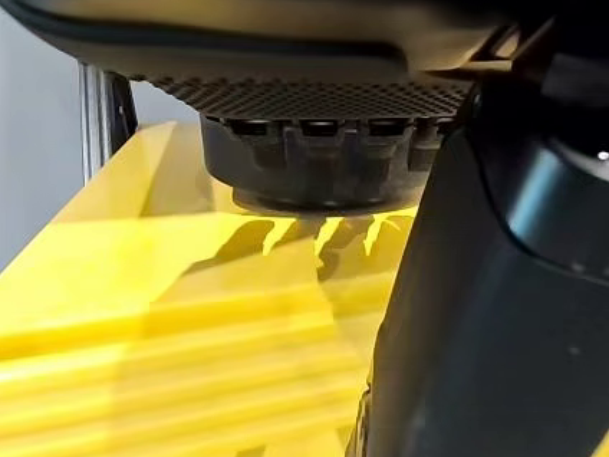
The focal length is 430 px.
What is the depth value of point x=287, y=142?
About 13.5 cm.
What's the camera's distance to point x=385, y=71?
About 6.3 cm.
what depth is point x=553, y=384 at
About 6.9 cm.
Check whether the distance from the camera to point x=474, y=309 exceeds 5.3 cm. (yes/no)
Yes.
